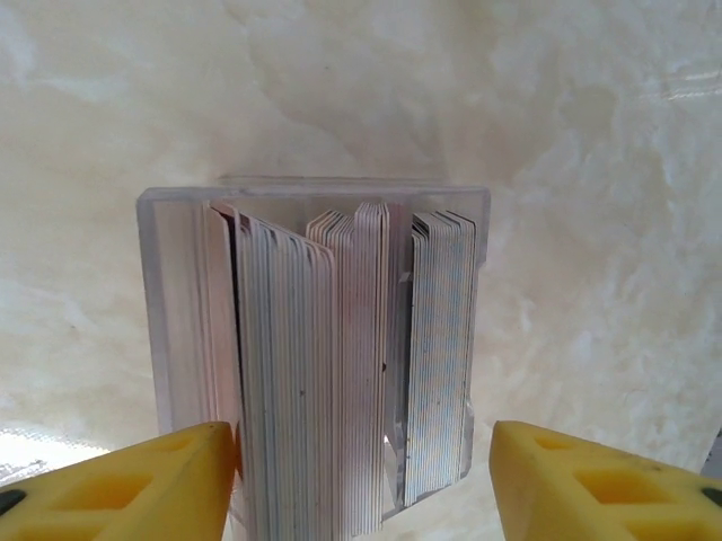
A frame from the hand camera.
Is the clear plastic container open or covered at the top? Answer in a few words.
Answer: Open at the top
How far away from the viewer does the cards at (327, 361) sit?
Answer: The cards at (327, 361) sits about 3.8 inches away.
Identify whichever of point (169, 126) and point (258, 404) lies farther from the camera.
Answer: Point (169, 126) is further.
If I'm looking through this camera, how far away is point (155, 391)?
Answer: Close to 6.0 inches.
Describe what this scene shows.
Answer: A clear plastic holder filled with thin cards standing on edge sits on a pale, marbled surface. The cards are grouped in sections, with some leaning to one side. Two yellow gripper fingers reach in from the lower corners of the view.
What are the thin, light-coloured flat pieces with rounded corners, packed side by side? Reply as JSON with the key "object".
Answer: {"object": "cards"}
